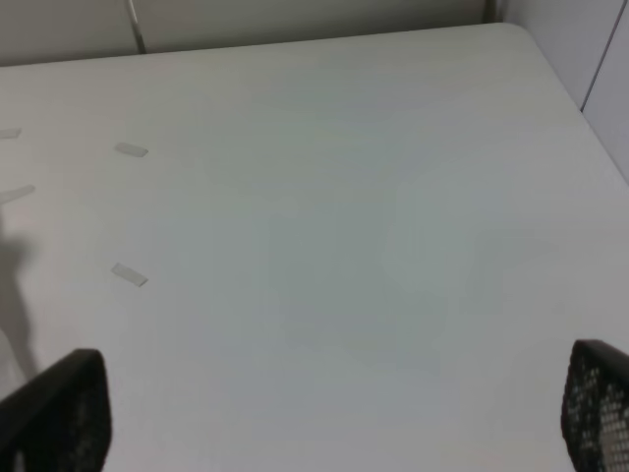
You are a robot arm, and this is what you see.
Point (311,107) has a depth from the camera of 0.61 metres.
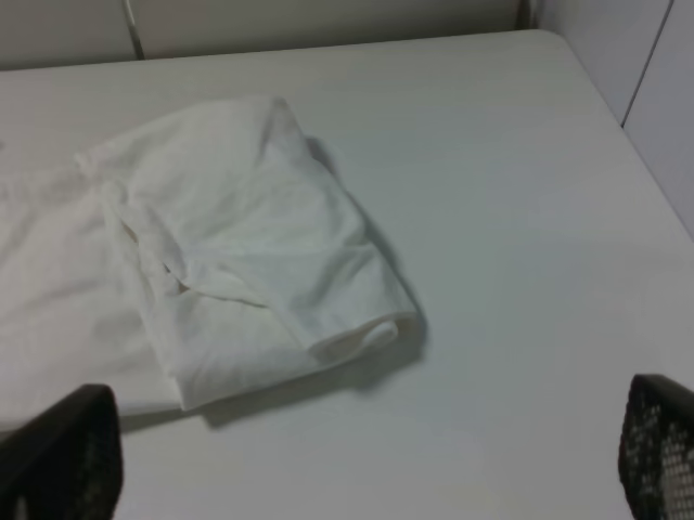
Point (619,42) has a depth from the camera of 0.59 metres.
